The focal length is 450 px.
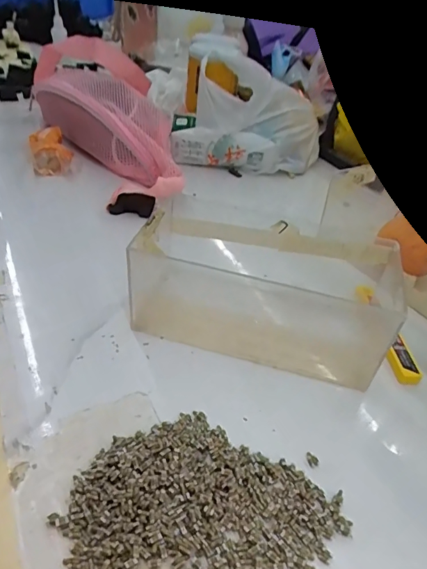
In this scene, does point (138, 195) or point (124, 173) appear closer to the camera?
point (138, 195)

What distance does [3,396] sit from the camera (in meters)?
0.28

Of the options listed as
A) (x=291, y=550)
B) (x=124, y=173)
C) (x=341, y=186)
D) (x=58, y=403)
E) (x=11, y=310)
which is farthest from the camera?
(x=124, y=173)

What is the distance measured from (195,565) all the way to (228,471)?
48mm

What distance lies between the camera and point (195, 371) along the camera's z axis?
1.006ft

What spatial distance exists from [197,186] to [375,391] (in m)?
0.37

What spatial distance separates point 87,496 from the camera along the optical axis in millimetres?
228

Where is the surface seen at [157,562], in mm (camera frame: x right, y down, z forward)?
(-26, 129, 211)

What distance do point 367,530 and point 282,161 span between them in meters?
0.43

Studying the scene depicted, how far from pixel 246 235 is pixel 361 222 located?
24.1cm

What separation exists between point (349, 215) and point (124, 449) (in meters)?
0.39

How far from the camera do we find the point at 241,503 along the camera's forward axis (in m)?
0.23

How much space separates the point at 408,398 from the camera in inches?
12.23

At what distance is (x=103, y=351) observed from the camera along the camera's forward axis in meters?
0.31

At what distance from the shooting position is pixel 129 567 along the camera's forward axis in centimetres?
20.8

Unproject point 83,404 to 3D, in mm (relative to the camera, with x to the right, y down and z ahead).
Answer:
(-80, 74, 280)

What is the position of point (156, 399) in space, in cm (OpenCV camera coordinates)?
(-3.6, 7.3, 28.8)

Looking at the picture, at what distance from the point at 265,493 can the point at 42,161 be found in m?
0.42

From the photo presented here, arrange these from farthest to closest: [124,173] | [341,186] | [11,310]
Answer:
[124,173], [341,186], [11,310]

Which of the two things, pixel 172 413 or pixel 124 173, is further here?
pixel 124 173

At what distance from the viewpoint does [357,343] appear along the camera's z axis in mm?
339

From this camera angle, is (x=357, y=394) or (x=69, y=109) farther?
(x=69, y=109)

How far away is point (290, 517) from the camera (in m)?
0.23
